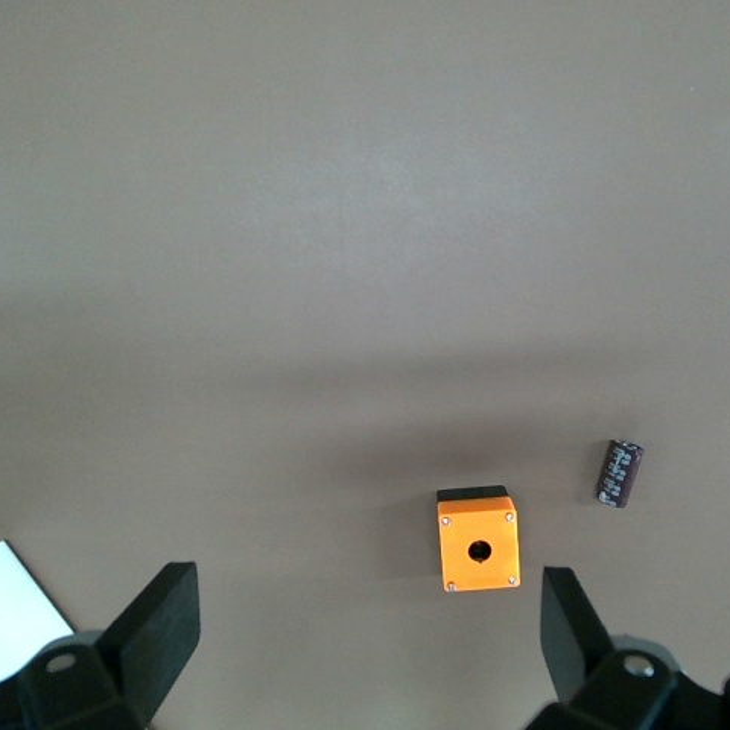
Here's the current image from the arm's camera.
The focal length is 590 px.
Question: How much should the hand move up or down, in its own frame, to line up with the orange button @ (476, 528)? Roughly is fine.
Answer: down 5 inches

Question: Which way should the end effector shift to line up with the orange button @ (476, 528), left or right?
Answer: right

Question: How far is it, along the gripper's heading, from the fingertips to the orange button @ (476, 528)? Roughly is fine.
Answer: ~14 inches

